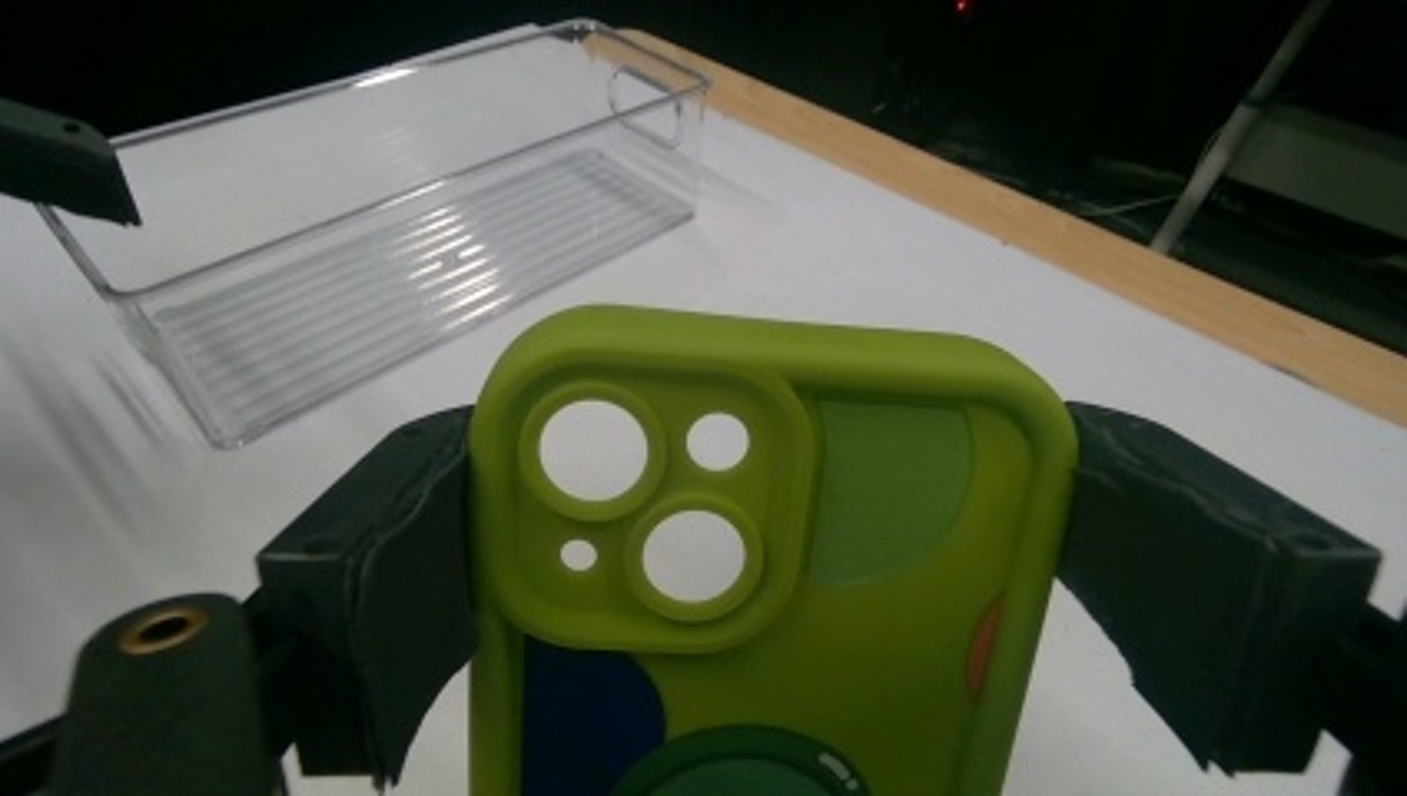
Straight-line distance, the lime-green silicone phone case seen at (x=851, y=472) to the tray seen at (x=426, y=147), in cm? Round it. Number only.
35

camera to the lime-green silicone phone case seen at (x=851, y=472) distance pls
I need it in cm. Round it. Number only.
9

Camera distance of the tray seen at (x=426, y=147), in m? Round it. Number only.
0.37

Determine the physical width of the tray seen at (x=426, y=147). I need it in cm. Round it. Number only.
13

